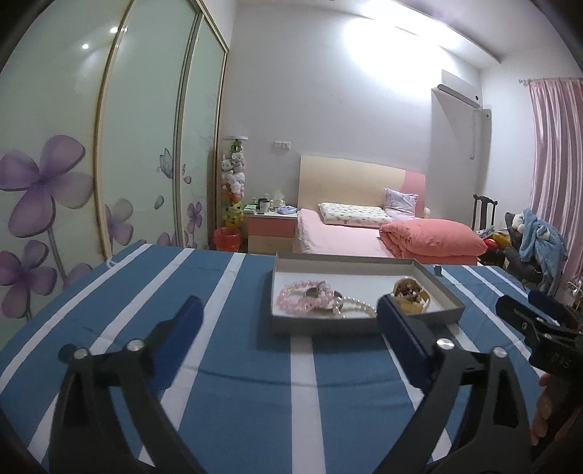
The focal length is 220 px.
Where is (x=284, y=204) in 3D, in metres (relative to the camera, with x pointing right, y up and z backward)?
(-0.064, 0.334, -2.227)

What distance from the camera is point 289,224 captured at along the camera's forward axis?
6.725 ft

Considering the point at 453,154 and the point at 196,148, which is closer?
the point at 196,148

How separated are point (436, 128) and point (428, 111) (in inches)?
9.13

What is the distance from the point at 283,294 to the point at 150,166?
1.187m

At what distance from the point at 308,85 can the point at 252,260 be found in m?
2.231

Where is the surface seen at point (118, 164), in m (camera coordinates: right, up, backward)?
(-0.801, 0.338, -0.771)

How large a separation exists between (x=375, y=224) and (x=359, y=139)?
37.68 inches

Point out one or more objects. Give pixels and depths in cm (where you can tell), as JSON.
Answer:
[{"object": "white pearl bracelet", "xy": [359, 308]}, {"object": "pink bead bracelet", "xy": [297, 297]}, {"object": "shallow grey tray", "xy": [328, 325], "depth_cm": 27.2}]

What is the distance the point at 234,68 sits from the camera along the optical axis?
187.4 cm

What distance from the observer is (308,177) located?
7.255 ft

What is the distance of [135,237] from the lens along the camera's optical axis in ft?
3.254

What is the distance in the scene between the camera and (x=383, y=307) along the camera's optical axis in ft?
0.333

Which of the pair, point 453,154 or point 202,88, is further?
point 453,154

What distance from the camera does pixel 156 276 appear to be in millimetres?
376

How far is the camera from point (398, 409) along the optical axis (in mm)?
163

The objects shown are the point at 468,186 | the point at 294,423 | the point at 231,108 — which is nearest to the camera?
the point at 294,423

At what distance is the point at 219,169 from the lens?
217.8cm
